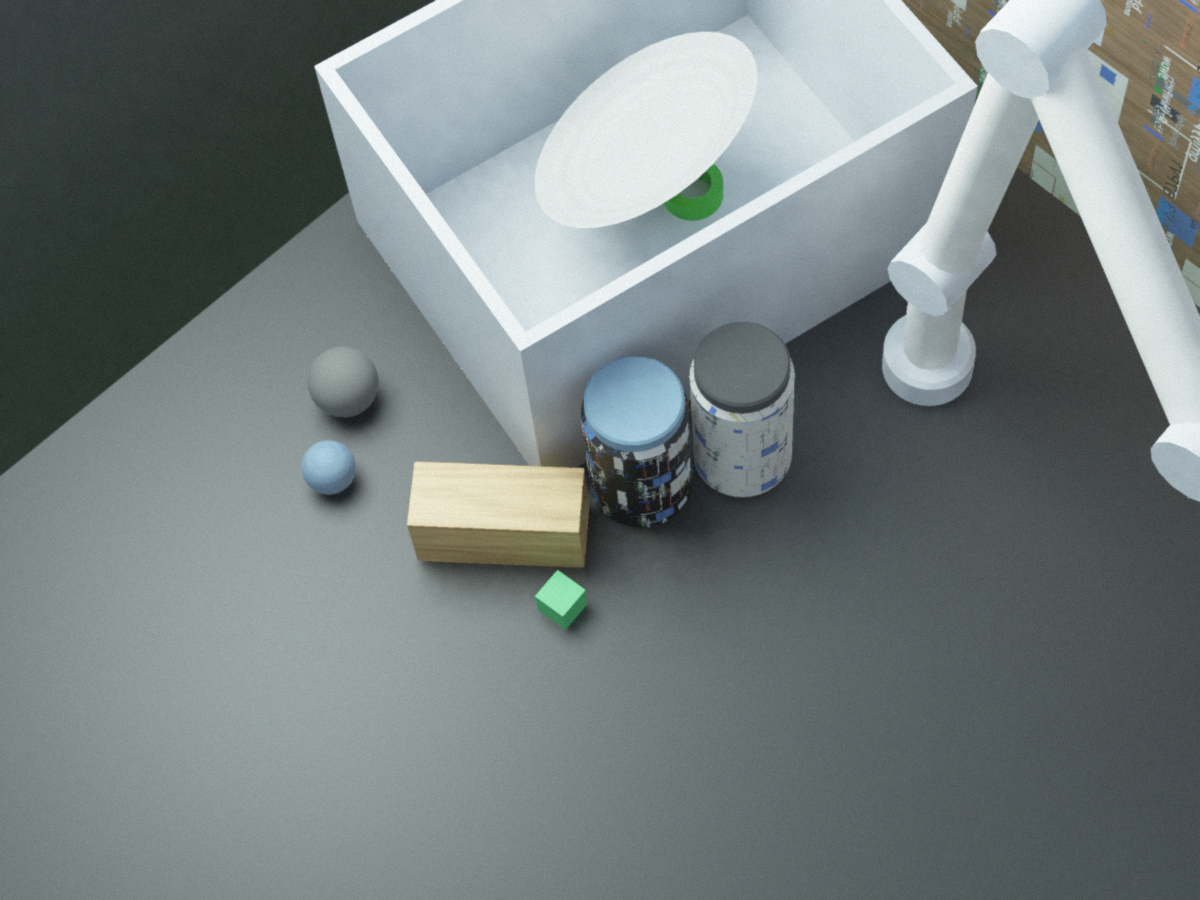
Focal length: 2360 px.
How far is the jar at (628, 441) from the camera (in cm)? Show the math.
Real size ≈ 7.9 cm
Opposite edges: (585, 444), (690, 438)
Apparent size = √((690 − 585)² + (444 − 438)²) = 105 px
Distance = focal length × real size ÷ apparent size = 2360 × 7.9 ÷ 105 = 177.6 cm
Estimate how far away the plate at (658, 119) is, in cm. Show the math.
Real size ≈ 20.2 cm
Opposite edges: (543, 209), (748, 50)
Apparent size = √((748 − 543)² + (209 − 50)²) = 259 px
Distance = focal length × real size ÷ apparent size = 2360 × 20.2 ÷ 259 = 184.1 cm
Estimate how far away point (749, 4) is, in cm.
204.8
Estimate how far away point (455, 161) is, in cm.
198.7
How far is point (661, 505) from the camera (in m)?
1.818
